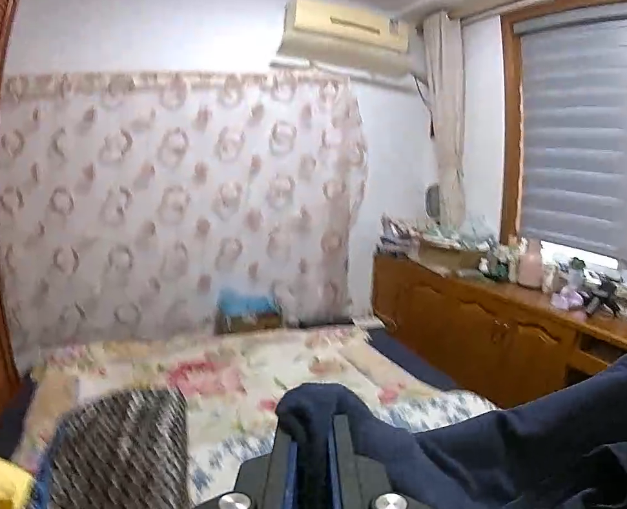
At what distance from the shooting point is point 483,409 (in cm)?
62.5

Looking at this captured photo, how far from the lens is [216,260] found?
7.307 ft

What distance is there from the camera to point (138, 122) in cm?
193.1

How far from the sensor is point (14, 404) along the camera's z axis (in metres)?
0.893

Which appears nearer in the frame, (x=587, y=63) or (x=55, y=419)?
(x=55, y=419)

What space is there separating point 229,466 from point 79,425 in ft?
0.676

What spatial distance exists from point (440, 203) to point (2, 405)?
2470mm

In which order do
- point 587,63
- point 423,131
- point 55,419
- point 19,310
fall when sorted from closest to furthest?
1. point 55,419
2. point 587,63
3. point 19,310
4. point 423,131

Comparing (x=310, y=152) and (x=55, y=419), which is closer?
(x=55, y=419)

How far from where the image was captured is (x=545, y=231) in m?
1.927

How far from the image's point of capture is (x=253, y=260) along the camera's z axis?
2.311 m

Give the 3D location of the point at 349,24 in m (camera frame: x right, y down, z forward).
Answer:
(0.213, -1.428, 2.141)

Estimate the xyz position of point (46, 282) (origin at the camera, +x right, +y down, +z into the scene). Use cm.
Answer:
(-145.6, 9.2, 182.0)

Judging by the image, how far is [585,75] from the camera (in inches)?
62.54

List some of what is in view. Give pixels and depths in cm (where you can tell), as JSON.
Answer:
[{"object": "dark patterned folded blanket", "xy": [118, 463], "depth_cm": 33.3}, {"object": "dark navy fabric garment", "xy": [525, 450]}, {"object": "floral-quilted bed", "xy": [292, 373]}]

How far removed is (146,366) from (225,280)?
984 mm

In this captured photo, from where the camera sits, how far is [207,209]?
217.0cm

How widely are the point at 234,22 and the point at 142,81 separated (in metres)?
0.634
